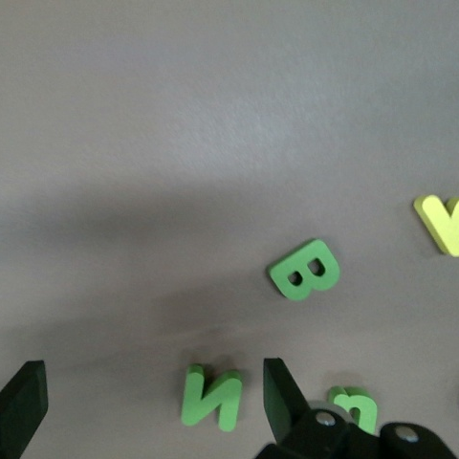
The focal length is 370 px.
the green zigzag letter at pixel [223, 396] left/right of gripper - Right.
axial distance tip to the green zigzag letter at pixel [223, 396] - 3.0 cm.
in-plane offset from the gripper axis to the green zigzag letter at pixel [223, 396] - Right: 3.4 cm and down: 3.3 cm.
